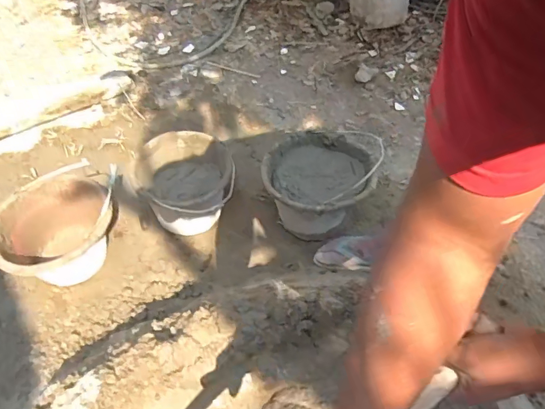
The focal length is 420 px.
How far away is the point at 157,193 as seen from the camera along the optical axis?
1.269 meters

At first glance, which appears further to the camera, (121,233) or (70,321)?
(121,233)

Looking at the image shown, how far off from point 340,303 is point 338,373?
0.146 metres

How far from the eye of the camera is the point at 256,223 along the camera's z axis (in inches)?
50.64

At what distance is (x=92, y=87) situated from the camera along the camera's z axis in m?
1.736

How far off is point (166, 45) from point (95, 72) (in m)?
0.360

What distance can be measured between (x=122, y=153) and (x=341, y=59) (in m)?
1.017

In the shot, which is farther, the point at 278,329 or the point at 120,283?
the point at 120,283

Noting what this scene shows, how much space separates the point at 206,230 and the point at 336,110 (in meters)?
0.724

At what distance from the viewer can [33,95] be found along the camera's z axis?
5.942 ft

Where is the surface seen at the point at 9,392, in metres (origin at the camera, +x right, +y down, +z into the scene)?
(-0.624, 0.443, 1.045)

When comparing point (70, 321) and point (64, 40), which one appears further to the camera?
point (64, 40)

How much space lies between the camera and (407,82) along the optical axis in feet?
5.748

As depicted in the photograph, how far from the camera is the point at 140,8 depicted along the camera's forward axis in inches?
88.64

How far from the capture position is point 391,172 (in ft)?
4.686

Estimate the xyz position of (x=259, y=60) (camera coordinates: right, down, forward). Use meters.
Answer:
(-0.060, -0.653, 1.873)

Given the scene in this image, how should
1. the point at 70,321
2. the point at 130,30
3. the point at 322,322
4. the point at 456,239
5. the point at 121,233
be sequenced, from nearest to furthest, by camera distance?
the point at 456,239, the point at 322,322, the point at 70,321, the point at 121,233, the point at 130,30

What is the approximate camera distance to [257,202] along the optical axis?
133.9 cm

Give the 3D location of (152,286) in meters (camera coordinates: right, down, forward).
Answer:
(-0.328, 0.221, 1.181)

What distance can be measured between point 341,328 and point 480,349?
1.320 feet

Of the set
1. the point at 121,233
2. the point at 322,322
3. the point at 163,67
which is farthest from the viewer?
the point at 163,67

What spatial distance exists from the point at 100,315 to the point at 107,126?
0.789 metres

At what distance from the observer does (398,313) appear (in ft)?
1.140
